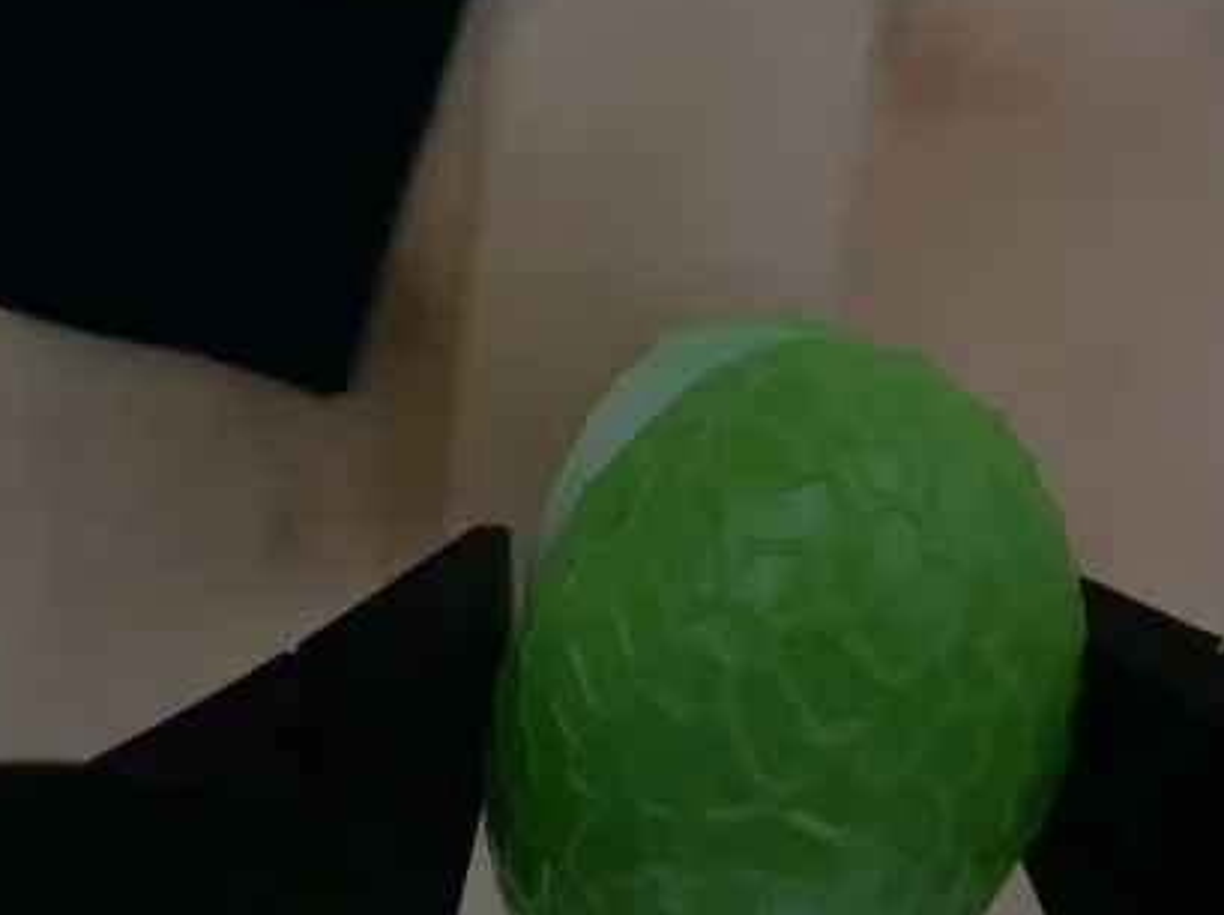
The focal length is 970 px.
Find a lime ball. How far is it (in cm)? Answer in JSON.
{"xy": [782, 626], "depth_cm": 7.1}
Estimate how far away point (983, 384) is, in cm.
14.3
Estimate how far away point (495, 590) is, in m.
0.093
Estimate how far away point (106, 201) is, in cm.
10.4
